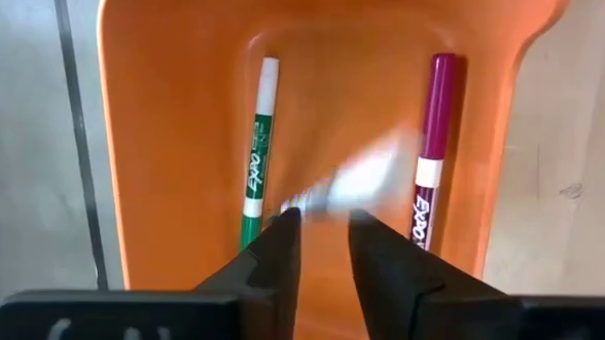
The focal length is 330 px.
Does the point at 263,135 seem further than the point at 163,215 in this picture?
Yes

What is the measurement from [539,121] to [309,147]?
0.10m

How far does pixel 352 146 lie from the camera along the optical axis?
0.560 ft

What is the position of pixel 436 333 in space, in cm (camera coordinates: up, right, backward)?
(-2.6, 2.2, -5.4)

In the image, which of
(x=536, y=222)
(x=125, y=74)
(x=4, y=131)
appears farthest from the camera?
(x=4, y=131)

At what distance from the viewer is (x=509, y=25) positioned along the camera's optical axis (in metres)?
0.10

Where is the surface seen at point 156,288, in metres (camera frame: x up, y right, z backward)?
(-0.055, -0.068, -0.155)

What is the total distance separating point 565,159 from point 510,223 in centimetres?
3.6

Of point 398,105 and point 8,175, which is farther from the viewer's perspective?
point 8,175

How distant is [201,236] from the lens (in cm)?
17.7

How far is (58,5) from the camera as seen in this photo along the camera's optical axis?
4.447ft

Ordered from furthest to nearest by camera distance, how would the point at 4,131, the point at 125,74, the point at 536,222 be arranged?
the point at 4,131 > the point at 536,222 > the point at 125,74

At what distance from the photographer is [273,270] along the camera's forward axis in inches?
2.56

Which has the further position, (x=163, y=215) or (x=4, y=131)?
(x=4, y=131)

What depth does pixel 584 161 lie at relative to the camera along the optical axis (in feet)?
0.46

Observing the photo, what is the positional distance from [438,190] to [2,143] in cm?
226.9

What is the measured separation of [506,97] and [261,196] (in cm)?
12.8

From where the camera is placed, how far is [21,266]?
1.95 m

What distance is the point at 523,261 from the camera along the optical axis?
15.8 centimetres

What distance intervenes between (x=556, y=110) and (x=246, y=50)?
14.6cm

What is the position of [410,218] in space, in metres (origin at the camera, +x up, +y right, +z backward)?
(-0.024, 0.054, -0.168)

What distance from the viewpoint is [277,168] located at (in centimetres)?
18.8

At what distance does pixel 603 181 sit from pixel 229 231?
0.18m
